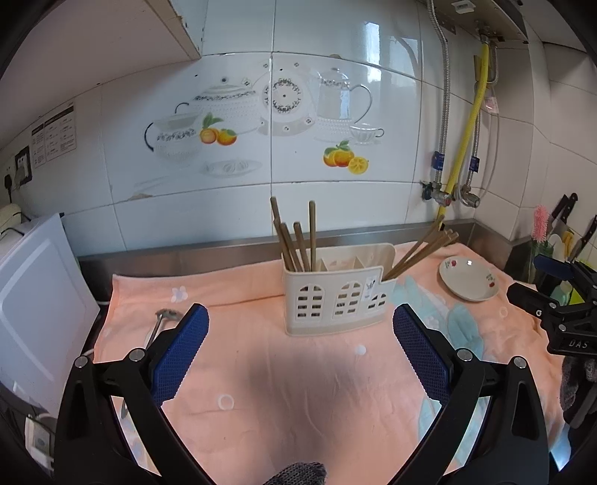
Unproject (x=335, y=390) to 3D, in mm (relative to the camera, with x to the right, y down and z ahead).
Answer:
(52, 221, 286)

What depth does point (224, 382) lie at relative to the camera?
286 mm

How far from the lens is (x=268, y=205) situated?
0.434 metres

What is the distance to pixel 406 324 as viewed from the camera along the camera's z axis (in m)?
0.096

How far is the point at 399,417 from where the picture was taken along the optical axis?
0.766ft

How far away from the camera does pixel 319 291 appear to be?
334 mm

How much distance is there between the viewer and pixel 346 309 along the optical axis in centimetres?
36.4

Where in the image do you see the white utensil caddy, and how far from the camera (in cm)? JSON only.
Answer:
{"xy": [337, 296], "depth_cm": 34.4}

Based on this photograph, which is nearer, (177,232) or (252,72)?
(252,72)

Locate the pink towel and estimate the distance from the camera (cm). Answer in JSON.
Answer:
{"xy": [261, 373], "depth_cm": 31.0}

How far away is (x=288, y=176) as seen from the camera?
417 millimetres

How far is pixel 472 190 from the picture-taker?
1.812 feet

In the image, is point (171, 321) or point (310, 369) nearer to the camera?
point (310, 369)

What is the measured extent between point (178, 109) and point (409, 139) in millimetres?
468

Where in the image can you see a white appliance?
[33,299]

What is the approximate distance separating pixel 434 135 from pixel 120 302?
0.820 m

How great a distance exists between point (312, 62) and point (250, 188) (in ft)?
0.872

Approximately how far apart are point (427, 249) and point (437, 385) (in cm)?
27.0

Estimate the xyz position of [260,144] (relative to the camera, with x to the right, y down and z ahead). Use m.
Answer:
(-0.071, -0.170, 0.375)

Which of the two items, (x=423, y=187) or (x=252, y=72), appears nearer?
(x=252, y=72)
